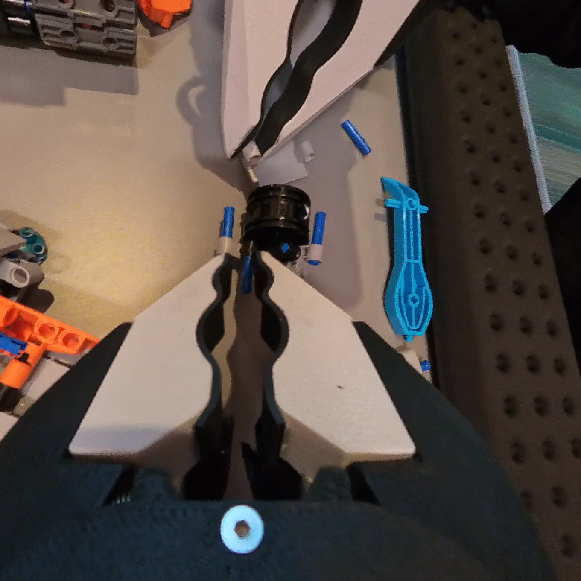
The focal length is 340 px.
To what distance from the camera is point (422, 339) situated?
0.206 meters

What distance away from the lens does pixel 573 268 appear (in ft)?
0.958

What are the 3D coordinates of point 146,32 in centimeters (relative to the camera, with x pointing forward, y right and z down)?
(17.0, -7.7, -13.4)

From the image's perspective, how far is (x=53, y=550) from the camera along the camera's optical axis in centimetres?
4.3

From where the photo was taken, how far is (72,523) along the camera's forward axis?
4.6 cm

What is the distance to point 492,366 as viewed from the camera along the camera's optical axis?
19.5cm

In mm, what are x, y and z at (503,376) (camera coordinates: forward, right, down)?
(197, 108, 45)

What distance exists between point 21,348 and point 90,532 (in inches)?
3.10

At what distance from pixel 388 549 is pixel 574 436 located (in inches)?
8.51

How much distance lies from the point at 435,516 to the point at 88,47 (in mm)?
197

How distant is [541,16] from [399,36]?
24.4cm

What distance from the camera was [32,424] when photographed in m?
0.061

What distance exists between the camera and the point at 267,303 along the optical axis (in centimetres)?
10.2

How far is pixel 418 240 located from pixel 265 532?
0.182 meters

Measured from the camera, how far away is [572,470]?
20.2 cm

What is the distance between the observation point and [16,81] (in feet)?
0.444

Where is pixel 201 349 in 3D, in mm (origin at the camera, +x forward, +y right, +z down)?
(85, -23, 15)
